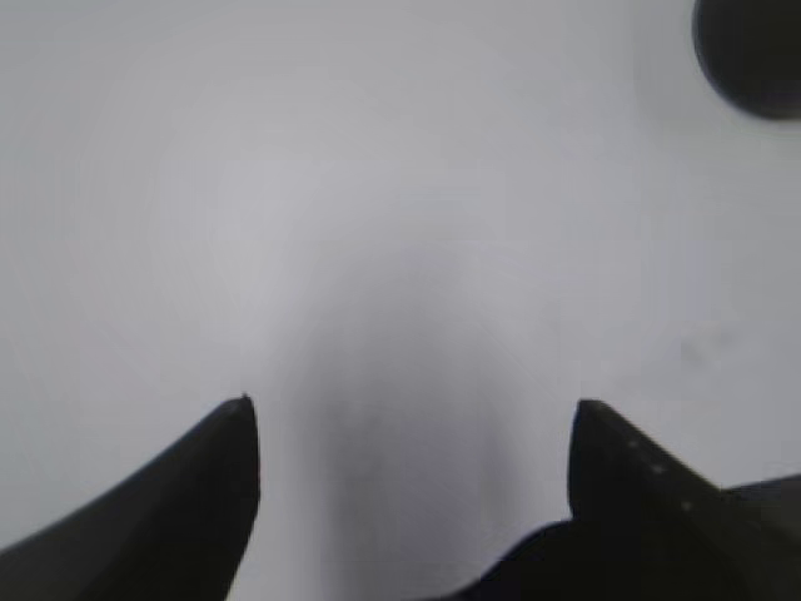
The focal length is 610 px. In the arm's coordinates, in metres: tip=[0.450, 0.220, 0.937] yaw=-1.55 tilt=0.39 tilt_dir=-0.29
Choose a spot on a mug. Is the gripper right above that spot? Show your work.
Mug: pixel (751, 51)
Where the gripper would land: (364, 353)
Gap right in the picture ~ 0.181 m
Gap up in the picture ~ 0.147 m
Picture right, in the arm's axes = (cos(yaw), sin(yaw)) = (cos(-1.55), sin(-1.55)) = (0.021, -1.000)
Picture up, in the arm's axes = (-sin(yaw), cos(yaw)) = (1.000, 0.021)
Move = gap right * picture right + gap up * picture up = 0.181 * (0.021, -1.000) + 0.147 * (1.000, 0.021) = (0.151, -0.178) m
New position = tip + move = (0.450, 0.220) + (0.151, -0.178) = (0.601, 0.042) m
Length of the move = sqrt(0.151**2 + (-0.178)**2) = 0.233 m
Lined up (within 0.02 m)? 0.233 >= 0.02, so no
